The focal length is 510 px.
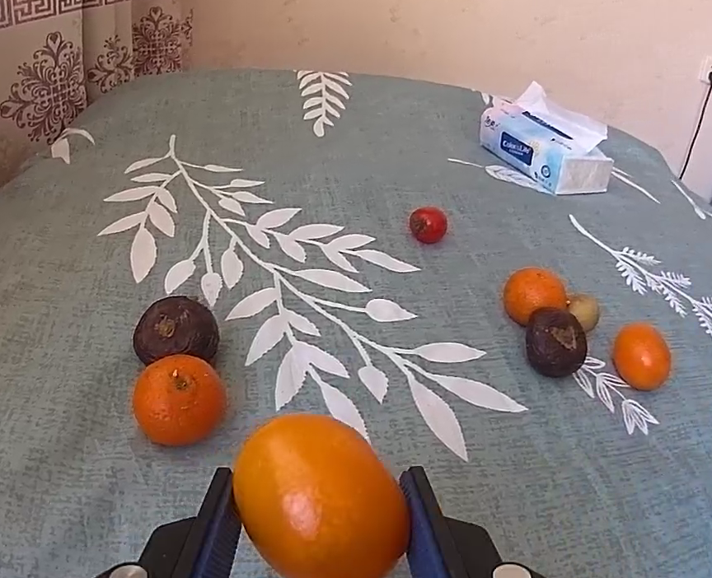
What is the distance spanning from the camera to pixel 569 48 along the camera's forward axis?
117.7 cm

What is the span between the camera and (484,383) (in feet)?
0.841

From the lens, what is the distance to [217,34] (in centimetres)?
107.5

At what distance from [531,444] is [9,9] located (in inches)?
23.70

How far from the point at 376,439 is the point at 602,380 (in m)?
0.148

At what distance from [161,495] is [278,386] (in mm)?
78

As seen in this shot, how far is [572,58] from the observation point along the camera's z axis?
1.192 m

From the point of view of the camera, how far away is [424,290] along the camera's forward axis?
31.4cm

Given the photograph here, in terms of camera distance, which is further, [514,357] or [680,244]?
[680,244]

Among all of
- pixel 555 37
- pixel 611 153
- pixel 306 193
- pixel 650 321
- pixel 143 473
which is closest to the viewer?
pixel 143 473

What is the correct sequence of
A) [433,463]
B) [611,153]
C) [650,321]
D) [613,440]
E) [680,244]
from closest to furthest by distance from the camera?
[433,463] < [613,440] < [650,321] < [680,244] < [611,153]

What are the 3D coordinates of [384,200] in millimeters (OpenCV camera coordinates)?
(22, -69, 393)

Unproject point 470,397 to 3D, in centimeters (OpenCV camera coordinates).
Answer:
(5.8, 5.4, 24.8)

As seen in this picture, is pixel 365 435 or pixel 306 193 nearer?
pixel 365 435

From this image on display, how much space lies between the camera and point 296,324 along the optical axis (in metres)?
0.271

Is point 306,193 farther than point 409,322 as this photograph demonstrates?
Yes

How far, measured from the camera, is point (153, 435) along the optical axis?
0.186 meters

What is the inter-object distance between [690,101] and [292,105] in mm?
1405

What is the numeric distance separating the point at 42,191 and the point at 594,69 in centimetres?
137.3

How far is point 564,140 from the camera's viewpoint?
0.467 meters

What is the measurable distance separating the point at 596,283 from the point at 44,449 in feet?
1.201

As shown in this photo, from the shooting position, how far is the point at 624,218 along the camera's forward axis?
1.496 feet

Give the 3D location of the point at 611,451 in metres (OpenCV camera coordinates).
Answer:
(0.134, 0.080, 0.229)
